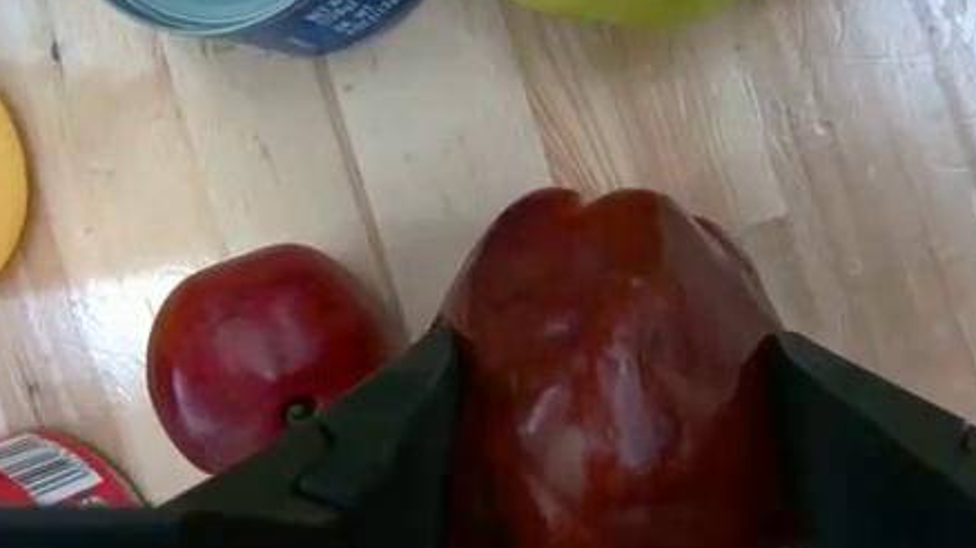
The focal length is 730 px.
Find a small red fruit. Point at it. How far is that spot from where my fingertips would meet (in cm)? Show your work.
Where the fingertips would meet: pixel (615, 362), depth ≈ 10.9 cm
Small red fruit: pixel (268, 337), depth ≈ 13.5 cm
Ahead = object depth − fingertip depth = 13.5 − 10.9 = 2.6 cm
Right of the fingertips ≈ -6.2 cm
Down from the fingertips ≈ 0.0 cm
Total distance = √(ahead² + right² + down²) = √(2.6² + (-6.2)² + 0.0²) = 6.7 cm
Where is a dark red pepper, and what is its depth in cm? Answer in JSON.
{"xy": [616, 493], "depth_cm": 8.3}
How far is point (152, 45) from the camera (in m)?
0.18
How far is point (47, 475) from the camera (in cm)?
18.2
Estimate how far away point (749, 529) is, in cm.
8.8
